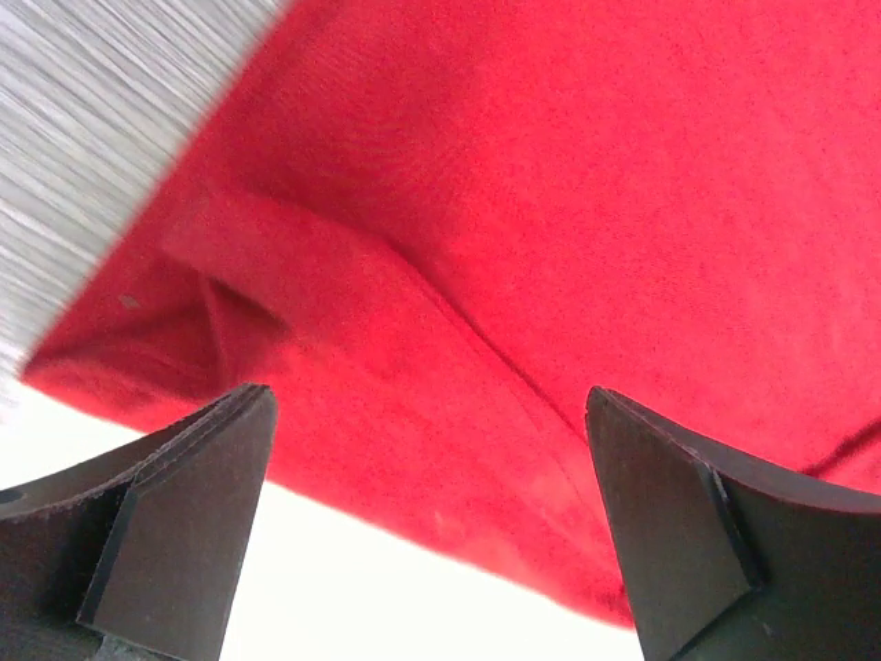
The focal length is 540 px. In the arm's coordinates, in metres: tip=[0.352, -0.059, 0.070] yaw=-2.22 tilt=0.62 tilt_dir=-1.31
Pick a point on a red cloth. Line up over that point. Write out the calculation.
Red cloth: at (450, 214)
Where the gripper would land: (372, 332)
Error right in the picture: about 0.030 m
Error up in the picture: about 0.039 m
Picture right, in the arm's axes = (cos(yaw), sin(yaw)) = (cos(-2.22), sin(-2.22)) = (-0.605, -0.797)
Picture up, in the arm's axes = (-sin(yaw), cos(yaw)) = (0.797, -0.605)
Move = error right * picture right + error up * picture up = 0.030 * (-0.605, -0.797) + 0.039 * (0.797, -0.605) = (0.013, -0.048) m
New position = tip + move = (0.352, -0.059) + (0.013, -0.048) = (0.365, -0.107) m
Distance to move = sqrt(0.013^2 + (-0.048)^2) = 0.050 m
Already lined up (within 0.02 m)? 0.050 >= 0.02, so no
